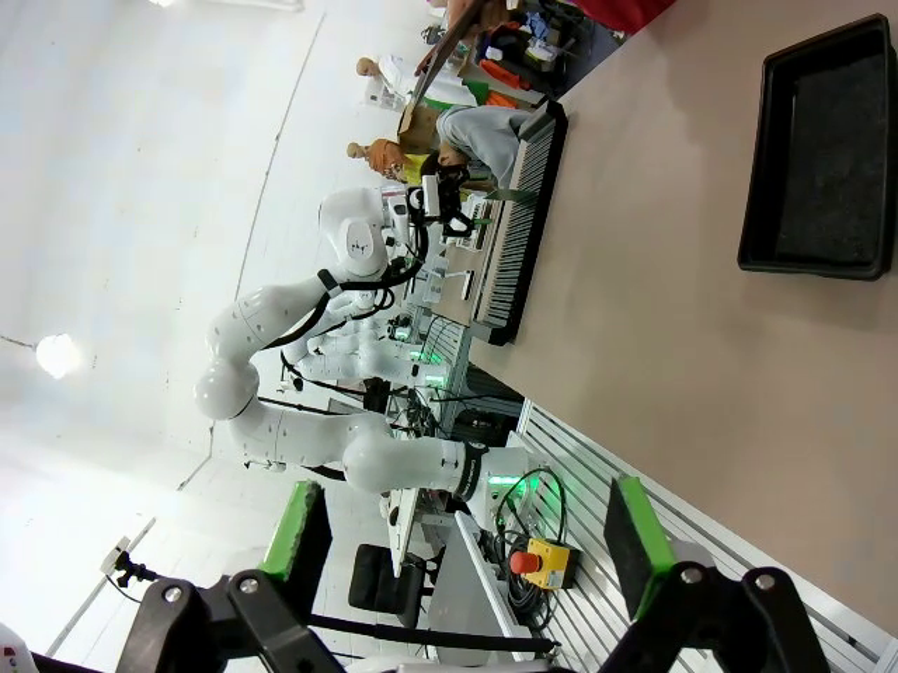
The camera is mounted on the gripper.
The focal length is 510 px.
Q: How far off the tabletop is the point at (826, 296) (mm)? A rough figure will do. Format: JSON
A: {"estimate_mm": 0}
